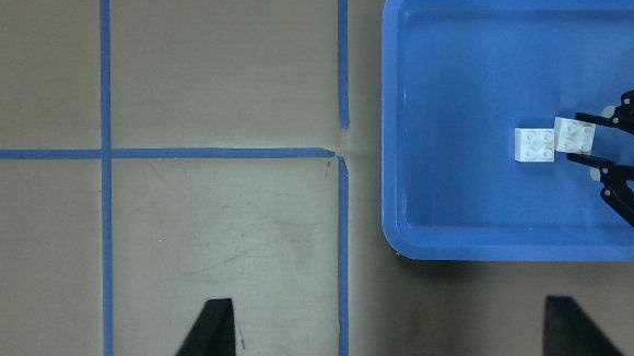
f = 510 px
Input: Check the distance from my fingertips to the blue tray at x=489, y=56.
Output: The gap is 38.1 centimeters.
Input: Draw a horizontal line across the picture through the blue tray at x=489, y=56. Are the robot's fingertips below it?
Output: Yes.
